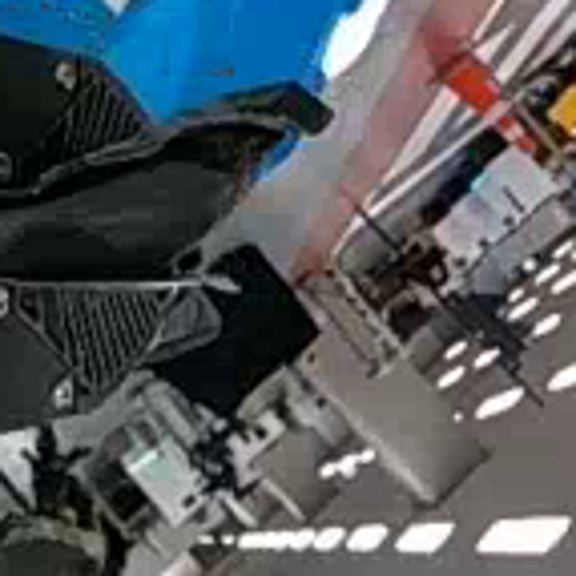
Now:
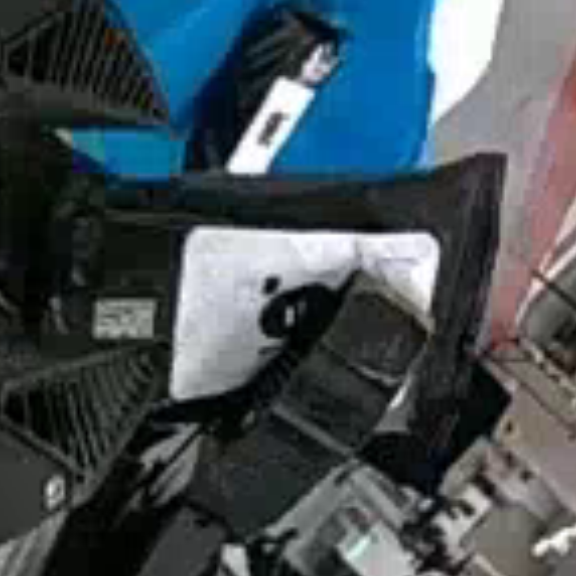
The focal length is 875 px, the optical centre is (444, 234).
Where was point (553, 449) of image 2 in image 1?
[349, 379]
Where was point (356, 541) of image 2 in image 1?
[142, 455]
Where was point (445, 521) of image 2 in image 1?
[237, 443]
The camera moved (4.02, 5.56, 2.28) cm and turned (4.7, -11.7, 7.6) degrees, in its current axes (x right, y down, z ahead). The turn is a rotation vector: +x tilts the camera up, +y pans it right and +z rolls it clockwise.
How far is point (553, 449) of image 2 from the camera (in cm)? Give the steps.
Same point in image 1: (349, 379)
Lens distortion: small
With the camera's turn undone = (349, 379) rotated by (-4.7, 11.7, -7.6) degrees = (553, 454)
Shift in y = 454 − 449 = 5 px, too small to triangulate
Depth by eye ≈ 717.7 cm
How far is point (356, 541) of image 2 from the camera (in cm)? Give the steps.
Same point in image 1: (142, 455)
Lens distortion: small
With the camera's turn undone = (142, 455) rotated by (-4.7, 11.7, -7.6) degrees = (361, 547)
Shift in y = 547 − 541 = 6 px, too small to triangulate
Depth by eye ≈ 609.9 cm
